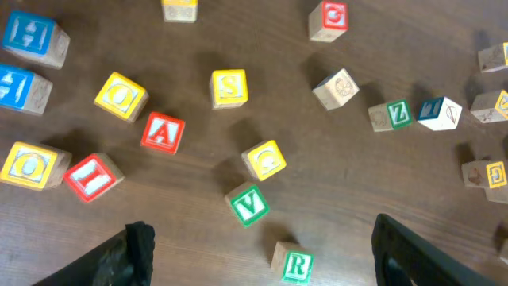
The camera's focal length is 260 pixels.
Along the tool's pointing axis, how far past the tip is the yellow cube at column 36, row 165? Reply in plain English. The approach depth from the fingertips to the yellow cube at column 36, row 165 is about 102 mm.
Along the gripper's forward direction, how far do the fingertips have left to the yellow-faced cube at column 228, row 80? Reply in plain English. Looking down the gripper's axis, the fingertips are behind the yellow-faced cube at column 228, row 80 by 175 mm.
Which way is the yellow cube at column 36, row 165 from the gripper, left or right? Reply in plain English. To bring the tool in line with the yellow cube at column 36, row 165, nudge it left.
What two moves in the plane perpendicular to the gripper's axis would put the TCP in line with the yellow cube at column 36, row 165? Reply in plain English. The sideways and vertical offset from the gripper's axis to the yellow cube at column 36, row 165 is 172 mm to the left and 32 mm down.
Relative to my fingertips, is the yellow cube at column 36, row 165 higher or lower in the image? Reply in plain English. The yellow cube at column 36, row 165 is higher in the image.
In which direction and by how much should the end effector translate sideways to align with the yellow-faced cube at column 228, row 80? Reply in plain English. Laterally, the yellow-faced cube at column 228, row 80 lies away from the gripper tips by 24 mm to the left.
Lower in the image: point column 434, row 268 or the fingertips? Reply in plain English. In the image, point column 434, row 268 appears lower than the fingertips.
